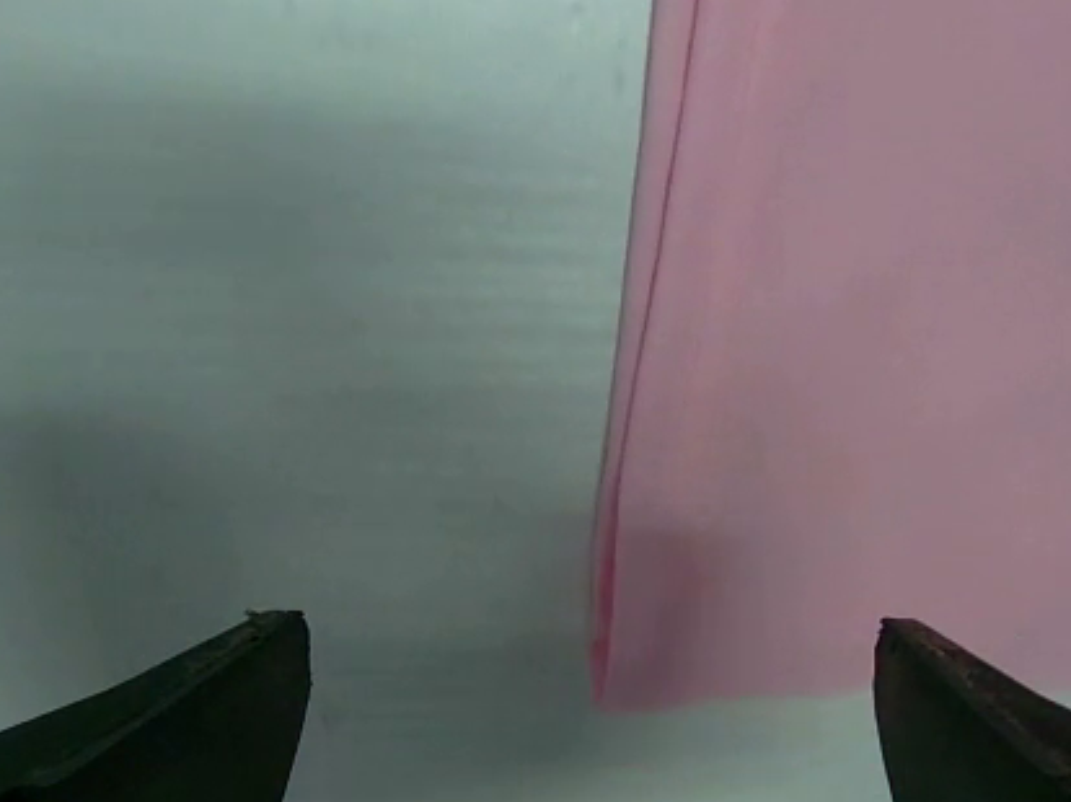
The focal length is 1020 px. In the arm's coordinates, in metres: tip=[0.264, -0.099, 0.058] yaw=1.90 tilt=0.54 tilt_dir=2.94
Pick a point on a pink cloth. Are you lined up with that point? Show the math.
Pink cloth: at (1046, 332)
Spot straight below the gripper: (522, 515)
Gap right in the image ~ 0.107 m
Gap up in the image ~ 0.028 m
Image right, in the arm's axes = (cos(yaw), sin(yaw)) = (cos(1.90), sin(1.90)) = (-0.323, 0.946)
Image up, in the arm's axes = (-sin(yaw), cos(yaw)) = (-0.946, -0.323)
Move = gap right * image right + gap up * image up = 0.107 * (-0.323, 0.946) + 0.028 * (-0.946, -0.323) = (-0.061, 0.092) m
Target = tip + move = (0.264, -0.099) + (-0.061, 0.092) = (0.203, -0.007) m
Length of the move = sqrt((-0.061)**2 + 0.092**2) = 0.110 m
Lined up (within 0.02 m)? 0.110 >= 0.02, so no
